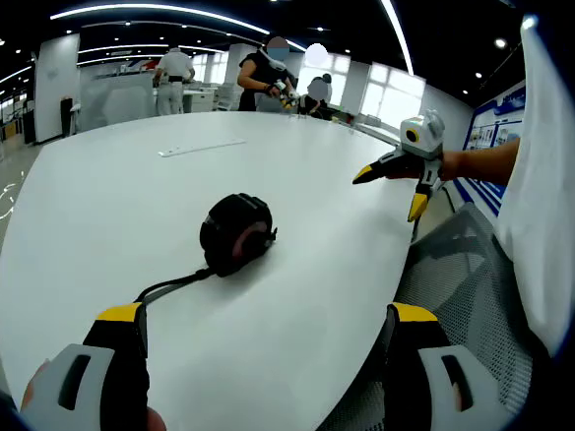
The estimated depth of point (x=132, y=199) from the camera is 29.4 cm.
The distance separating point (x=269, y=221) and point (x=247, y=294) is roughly 8.8 cm.
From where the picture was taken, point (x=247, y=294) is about 21.7 cm away.
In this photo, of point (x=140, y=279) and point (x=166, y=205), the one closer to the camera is point (x=140, y=279).
